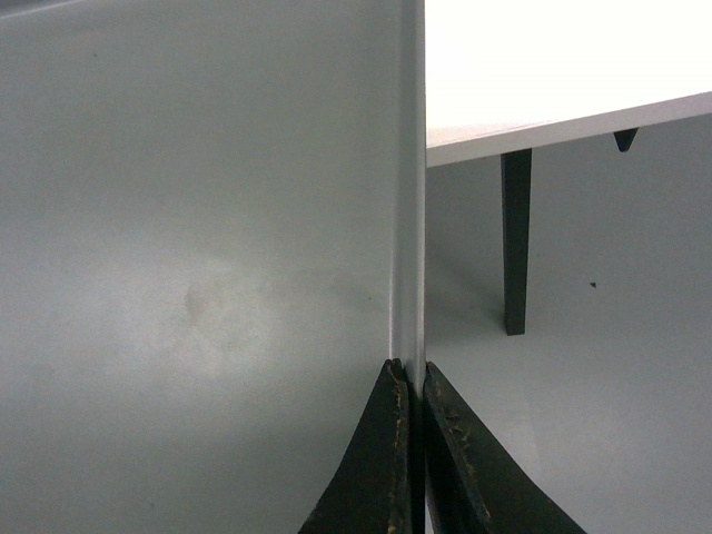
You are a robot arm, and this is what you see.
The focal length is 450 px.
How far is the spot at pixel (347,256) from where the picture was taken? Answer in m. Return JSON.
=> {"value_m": 0.118}
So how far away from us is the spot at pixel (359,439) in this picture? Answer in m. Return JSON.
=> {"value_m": 0.073}
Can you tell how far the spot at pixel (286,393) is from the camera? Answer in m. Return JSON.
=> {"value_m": 0.111}
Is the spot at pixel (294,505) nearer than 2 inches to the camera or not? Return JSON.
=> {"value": false}
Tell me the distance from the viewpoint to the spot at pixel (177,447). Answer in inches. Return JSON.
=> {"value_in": 4.5}
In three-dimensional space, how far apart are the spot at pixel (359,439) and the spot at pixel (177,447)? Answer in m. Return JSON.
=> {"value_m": 0.065}
